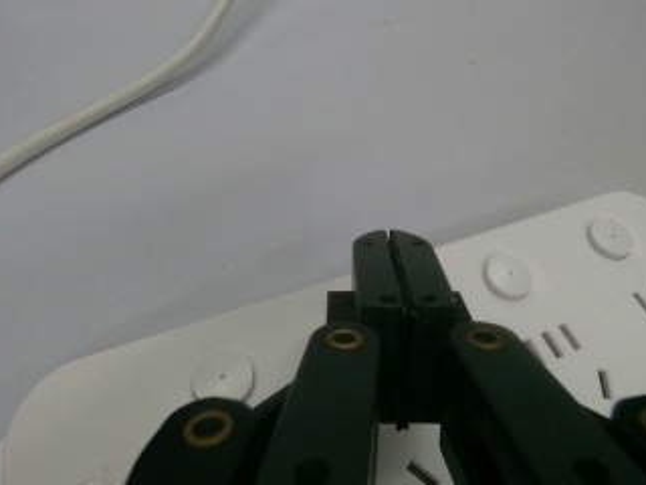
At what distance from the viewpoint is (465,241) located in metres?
0.133

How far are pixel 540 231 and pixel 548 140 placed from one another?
93mm

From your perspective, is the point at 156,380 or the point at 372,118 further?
the point at 372,118

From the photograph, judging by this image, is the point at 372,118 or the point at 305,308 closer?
the point at 305,308

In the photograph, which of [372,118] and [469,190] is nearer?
[469,190]

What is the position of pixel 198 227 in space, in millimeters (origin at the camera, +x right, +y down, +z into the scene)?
(-46, -6, 165)

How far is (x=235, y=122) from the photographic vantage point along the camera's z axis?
197 millimetres

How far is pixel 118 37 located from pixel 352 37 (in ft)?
0.395

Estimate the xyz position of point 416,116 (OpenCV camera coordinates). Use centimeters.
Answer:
(4.5, -6.1, 20.9)

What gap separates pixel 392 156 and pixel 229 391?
0.128m

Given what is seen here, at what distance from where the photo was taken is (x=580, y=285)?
0.127 meters

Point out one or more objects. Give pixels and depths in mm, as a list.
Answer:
- switch button [507, 275]: 125 mm
- white power strip [540, 324]: 119 mm

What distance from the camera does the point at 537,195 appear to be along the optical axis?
18.8 centimetres

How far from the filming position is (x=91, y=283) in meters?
0.150

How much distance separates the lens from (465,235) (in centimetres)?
17.2

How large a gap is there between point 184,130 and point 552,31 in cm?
23.0

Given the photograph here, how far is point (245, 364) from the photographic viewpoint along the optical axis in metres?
0.105

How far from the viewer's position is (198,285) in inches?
5.98
